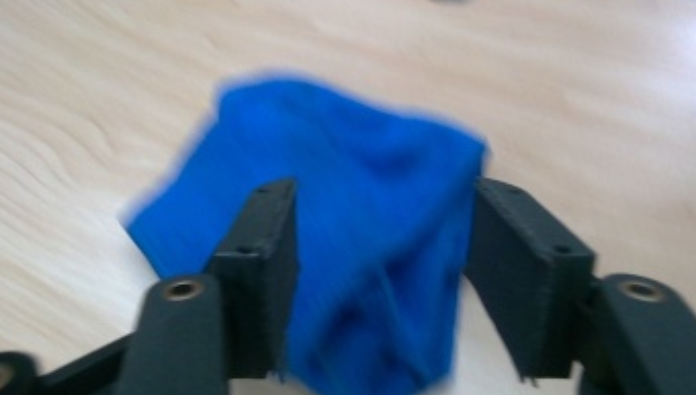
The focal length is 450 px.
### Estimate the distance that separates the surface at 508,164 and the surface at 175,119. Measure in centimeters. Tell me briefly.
The distance separating the surface at 508,164 and the surface at 175,119 is roughly 19.3 cm.

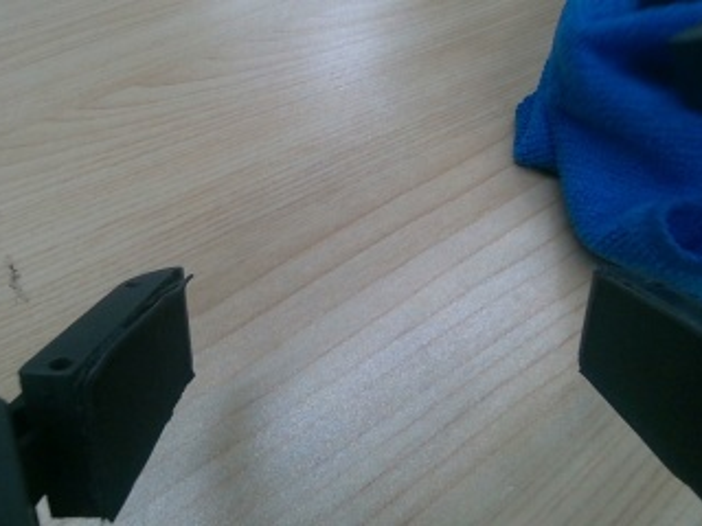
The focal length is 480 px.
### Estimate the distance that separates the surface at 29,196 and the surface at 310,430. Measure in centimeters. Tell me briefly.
The distance separating the surface at 29,196 and the surface at 310,430 is roughly 12.2 cm.

